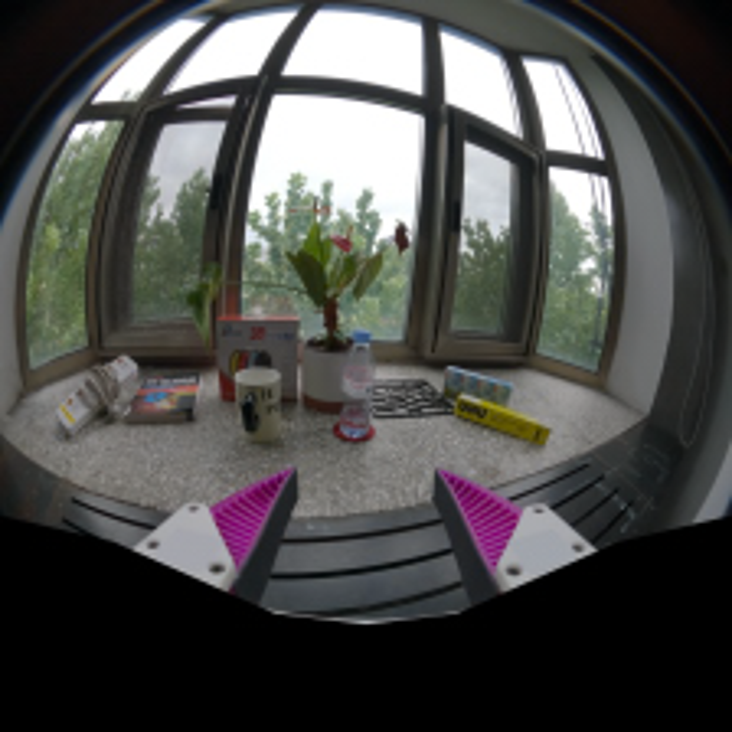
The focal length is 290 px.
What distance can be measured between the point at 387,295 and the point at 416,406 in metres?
0.494

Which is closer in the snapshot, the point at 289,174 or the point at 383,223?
the point at 289,174

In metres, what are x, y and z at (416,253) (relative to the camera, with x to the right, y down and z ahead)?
(0.190, -0.423, 1.016)

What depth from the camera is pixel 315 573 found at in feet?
0.883

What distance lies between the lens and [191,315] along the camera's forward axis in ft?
2.859

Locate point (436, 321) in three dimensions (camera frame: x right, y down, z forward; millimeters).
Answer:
(258, -160, 1031)

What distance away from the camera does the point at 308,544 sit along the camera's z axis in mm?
316

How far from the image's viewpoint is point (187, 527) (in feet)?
0.253

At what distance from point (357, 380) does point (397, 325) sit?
0.627m

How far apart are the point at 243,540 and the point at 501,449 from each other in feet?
1.974

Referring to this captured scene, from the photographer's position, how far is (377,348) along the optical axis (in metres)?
1.088

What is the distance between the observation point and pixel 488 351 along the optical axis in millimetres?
1127

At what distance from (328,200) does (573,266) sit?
1.158m

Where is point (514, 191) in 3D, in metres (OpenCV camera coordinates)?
(0.690, -0.809, 1.009)

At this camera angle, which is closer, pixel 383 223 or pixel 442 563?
pixel 442 563

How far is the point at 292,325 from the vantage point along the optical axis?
2.150ft

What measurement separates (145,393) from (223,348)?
271 mm

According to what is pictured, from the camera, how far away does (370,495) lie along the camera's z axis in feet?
1.374

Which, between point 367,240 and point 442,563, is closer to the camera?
point 442,563

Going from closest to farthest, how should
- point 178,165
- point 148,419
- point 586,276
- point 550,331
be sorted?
1. point 148,419
2. point 178,165
3. point 586,276
4. point 550,331

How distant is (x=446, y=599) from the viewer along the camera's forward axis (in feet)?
0.767

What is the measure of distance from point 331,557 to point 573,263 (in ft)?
4.881

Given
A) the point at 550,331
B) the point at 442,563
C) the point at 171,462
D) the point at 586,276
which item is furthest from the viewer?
the point at 550,331
